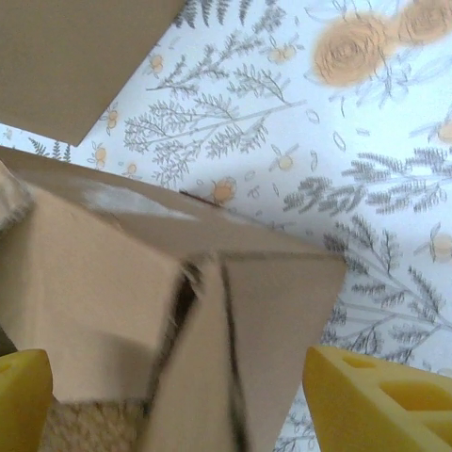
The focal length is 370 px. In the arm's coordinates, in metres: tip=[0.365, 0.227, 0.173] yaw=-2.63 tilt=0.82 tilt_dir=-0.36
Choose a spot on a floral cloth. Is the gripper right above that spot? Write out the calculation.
Floral cloth: at (314, 117)
Spot straight below the gripper: (178, 365)
Offset right in the image ≈ 0.004 m
Offset up in the image ≈ 0.126 m
Image right, in the arm's axes = (cos(yaw), sin(yaw)) = (cos(-2.63), sin(-2.63)) = (-0.872, -0.490)
Image up, in the arm's axes = (-sin(yaw), cos(yaw)) = (0.490, -0.872)
Move = offset right · image right + offset up · image up = 0.004 · (-0.872, -0.490) + 0.126 · (0.490, -0.872) = (0.058, -0.112) m
Target = tip + move = (0.365, 0.227) + (0.058, -0.112) = (0.423, 0.115) m
Distance to move = √(0.058² + (-0.112)²) = 0.126 m
Lined up (within 0.02 m)? 0.126 ≥ 0.02, so no
